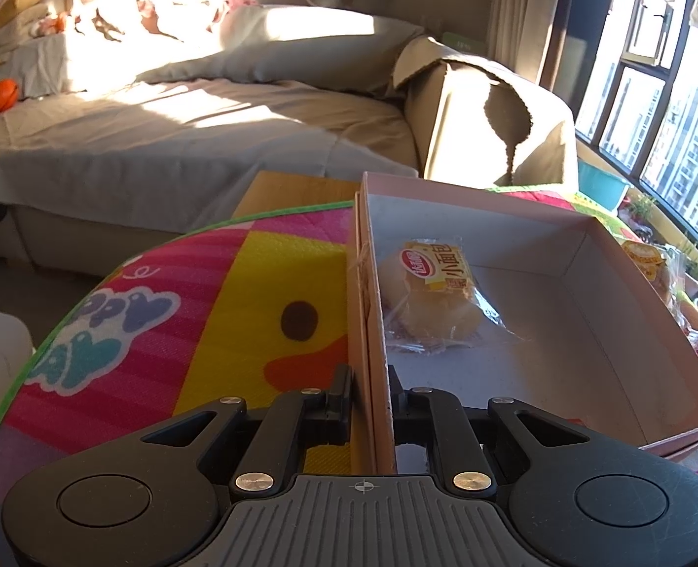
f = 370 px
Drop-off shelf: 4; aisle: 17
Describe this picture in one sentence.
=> A dark gripper reaches over a brightly coloured cloth towards the wall of an open box with a wrapped snack in it, in a sunlit room with a sofa and a window.
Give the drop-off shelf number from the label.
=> The drop-off shelf number is 4.
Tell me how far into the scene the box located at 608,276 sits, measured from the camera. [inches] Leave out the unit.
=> 8.5
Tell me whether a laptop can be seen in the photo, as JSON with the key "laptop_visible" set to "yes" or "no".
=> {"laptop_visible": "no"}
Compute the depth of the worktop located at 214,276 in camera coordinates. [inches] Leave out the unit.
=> 9.0
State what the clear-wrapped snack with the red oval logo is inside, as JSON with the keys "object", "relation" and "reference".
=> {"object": "wrapped snack with red oval logo", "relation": "in", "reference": "open box"}
